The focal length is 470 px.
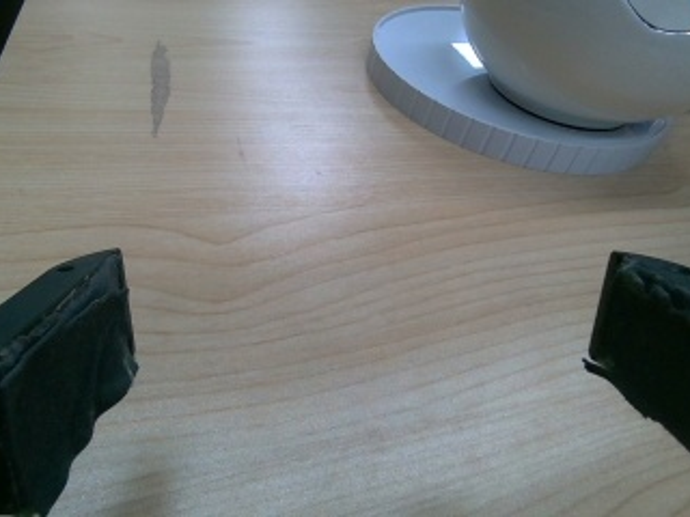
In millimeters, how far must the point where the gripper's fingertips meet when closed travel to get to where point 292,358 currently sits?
33

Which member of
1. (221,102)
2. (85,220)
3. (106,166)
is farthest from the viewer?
(221,102)

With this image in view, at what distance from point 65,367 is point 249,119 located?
16.7 centimetres

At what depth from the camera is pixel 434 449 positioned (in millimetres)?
122

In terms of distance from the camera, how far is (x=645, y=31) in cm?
17.4

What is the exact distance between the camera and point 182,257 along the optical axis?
0.149 meters

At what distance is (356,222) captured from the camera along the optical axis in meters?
0.176

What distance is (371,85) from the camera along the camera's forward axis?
25.6 cm

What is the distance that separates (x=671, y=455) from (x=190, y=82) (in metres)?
0.235

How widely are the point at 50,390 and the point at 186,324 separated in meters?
0.071

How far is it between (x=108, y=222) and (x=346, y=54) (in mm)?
182

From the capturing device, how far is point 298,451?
0.115m

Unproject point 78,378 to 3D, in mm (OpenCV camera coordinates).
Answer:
(-41, 18, 69)

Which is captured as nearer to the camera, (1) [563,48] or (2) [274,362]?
(2) [274,362]

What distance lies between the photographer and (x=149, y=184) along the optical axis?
17.0 centimetres

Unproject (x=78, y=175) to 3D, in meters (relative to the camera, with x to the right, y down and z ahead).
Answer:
(-0.099, -0.031, 0.167)

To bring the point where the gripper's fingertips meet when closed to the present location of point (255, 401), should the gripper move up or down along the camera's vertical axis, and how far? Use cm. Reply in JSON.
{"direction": "down", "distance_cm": 3.0}

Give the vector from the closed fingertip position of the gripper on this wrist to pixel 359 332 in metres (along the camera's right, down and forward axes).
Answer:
(0.002, 0.015, 0.029)

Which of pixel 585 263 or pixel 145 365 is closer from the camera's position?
pixel 145 365

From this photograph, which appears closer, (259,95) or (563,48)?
(563,48)

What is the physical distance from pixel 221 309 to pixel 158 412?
0.035 meters

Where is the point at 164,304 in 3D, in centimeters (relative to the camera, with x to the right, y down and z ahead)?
(-5.4, 1.4, 13.6)

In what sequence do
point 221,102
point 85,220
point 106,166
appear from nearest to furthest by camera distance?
1. point 85,220
2. point 106,166
3. point 221,102

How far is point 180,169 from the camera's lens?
17.9cm

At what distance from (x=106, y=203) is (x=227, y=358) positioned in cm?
7.6

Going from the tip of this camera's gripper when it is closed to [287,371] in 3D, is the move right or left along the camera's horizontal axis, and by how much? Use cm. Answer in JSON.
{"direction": "left", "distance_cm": 1.8}

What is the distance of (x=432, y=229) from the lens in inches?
7.18
